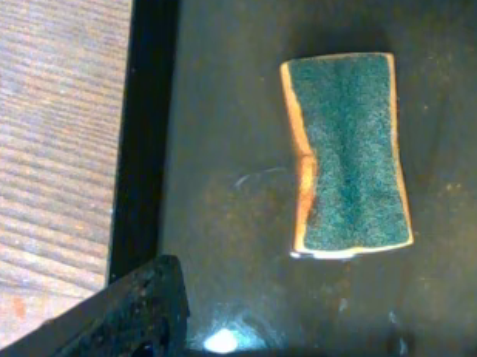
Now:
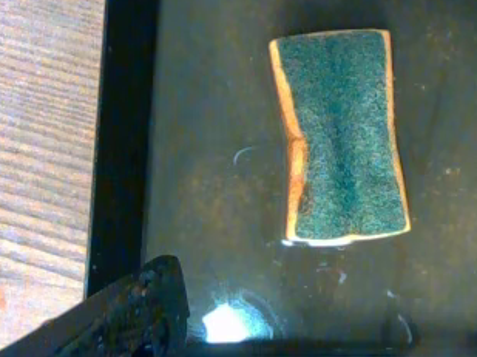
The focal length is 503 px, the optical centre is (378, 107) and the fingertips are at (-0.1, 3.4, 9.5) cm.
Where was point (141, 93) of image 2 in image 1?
[159, 112]
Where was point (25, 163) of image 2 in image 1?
[48, 177]
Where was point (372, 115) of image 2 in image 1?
[377, 133]
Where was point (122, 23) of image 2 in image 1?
[144, 47]
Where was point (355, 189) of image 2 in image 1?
[361, 202]
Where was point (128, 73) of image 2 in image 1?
[149, 93]
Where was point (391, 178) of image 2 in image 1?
[394, 192]
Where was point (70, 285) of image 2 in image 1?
[85, 295]
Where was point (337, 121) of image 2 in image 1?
[344, 139]
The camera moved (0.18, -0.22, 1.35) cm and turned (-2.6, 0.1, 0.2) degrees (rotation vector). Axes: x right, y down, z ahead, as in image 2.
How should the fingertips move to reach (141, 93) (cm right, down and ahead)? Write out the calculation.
Same point in image 1: (159, 112)
Lens distortion: small
With the camera's turn undone = (159, 112) rotated by (2.6, -0.1, -0.2) degrees = (158, 90)
Disparity in x = 158 − 141 = 17 px
Pixels from centre = 158 − 378 = -220 px
Depth = (focal length × move right − pixels from centre × move ahead) ÷ disparity = (503 × 0.18 − (-220) × 1.35) ÷ 17 = (90.54 − (-297)) ÷ 17 = 387.54 ÷ 17 = 22.8 cm
Right of the camera ≈ -10.9 cm
Down from the camera ≈ -0.7 cm
Offset = (right, down, depth) − fingertips = (-10.9, -0.7, 22.8) − (-0.1, 3.4, 9.5) = (-10.8, -4.1, 13.3) cm
Would the fingertips close on that exact spot? no
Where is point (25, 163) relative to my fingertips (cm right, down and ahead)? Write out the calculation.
Same point in image 1: (48, 177)
Lens distortion: small
With the camera's turn undone = (48, 177) rotated by (2.6, -0.1, -0.2) degrees = (49, 155)
Disparity in x = 49 − 25 = 24 px
Pixels from centre = 49 − 378 = -329 px
Depth = (focal length × move right − pixels from centre × move ahead) ÷ disparity = (503 × 0.18 − (-329) × 1.35) ÷ 24 = (90.54 − (-444.15)) ÷ 24 = 534.69 ÷ 24 = 22.3 cm
Right of the camera ≈ -15.9 cm
Down from the camera ≈ 2.5 cm
Offset = (right, down, depth) − fingertips = (-15.9, 2.5, 22.3) − (-0.1, 3.4, 9.5) = (-15.8, -0.9, 12.8) cm
Would the fingertips close on that exact spot? no
